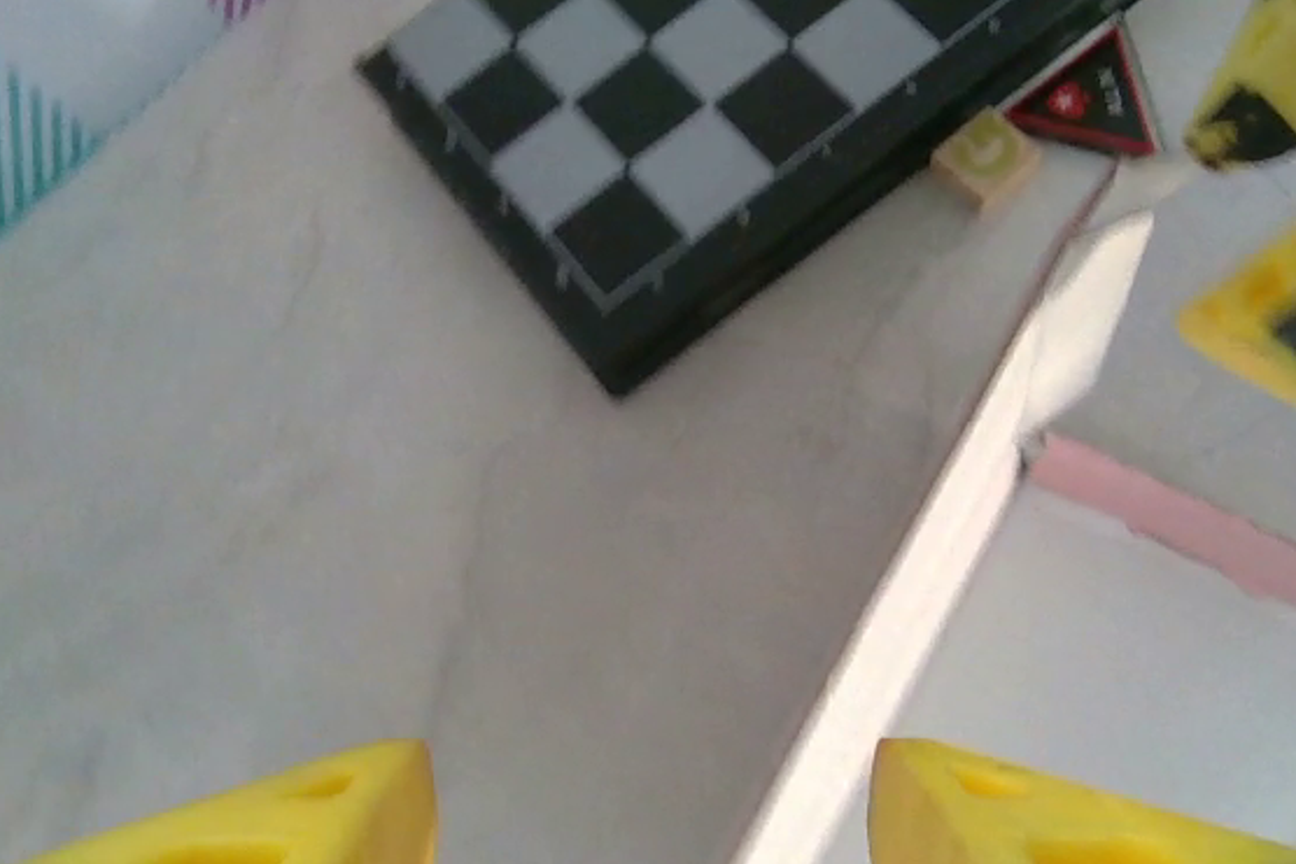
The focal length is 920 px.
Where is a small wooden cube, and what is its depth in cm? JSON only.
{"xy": [987, 159], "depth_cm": 35.3}
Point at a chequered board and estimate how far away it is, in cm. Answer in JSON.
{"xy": [691, 61], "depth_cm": 35.6}
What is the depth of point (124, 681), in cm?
37.3
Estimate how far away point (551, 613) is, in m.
0.350
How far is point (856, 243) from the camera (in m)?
0.369
